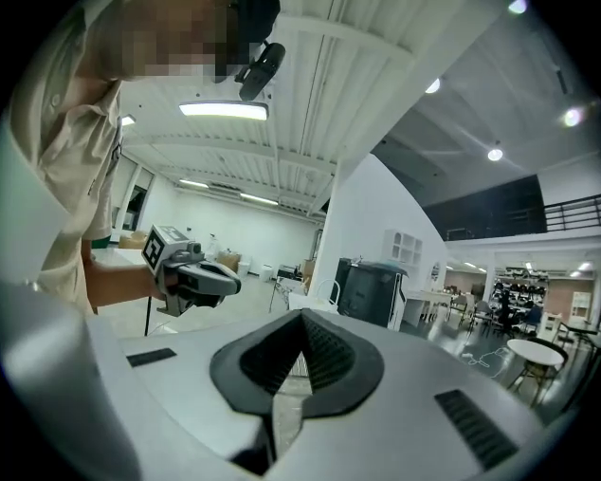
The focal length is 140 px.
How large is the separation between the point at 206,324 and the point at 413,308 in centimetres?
392.7

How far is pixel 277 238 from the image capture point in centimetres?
529.7

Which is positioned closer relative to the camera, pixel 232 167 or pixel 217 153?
pixel 217 153

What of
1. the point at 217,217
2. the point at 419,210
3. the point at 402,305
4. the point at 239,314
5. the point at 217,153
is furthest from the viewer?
the point at 217,217

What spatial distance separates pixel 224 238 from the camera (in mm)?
5078

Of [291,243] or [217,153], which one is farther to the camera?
[291,243]

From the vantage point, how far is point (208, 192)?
4.99 m

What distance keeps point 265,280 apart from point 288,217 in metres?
2.47

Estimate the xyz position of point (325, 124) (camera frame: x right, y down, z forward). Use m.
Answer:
(0.321, -1.500, 1.537)

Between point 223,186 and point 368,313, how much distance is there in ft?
18.15

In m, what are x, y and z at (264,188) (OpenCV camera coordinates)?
(-1.037, -1.517, 3.962)

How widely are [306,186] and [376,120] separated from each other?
252.7cm

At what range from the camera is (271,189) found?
13.050ft

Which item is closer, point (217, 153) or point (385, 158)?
point (217, 153)

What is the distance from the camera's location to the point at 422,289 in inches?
112.45

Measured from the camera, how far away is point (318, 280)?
1757mm

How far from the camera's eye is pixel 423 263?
2.91 metres

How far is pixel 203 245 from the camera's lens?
16.295ft

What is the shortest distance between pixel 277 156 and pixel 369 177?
2.04m

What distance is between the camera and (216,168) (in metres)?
3.40

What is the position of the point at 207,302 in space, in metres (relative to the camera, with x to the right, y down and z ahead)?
(-0.179, 0.118, 0.235)

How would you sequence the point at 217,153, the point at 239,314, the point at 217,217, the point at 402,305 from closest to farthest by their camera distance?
1. the point at 402,305
2. the point at 239,314
3. the point at 217,153
4. the point at 217,217

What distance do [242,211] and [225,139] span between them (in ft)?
10.63
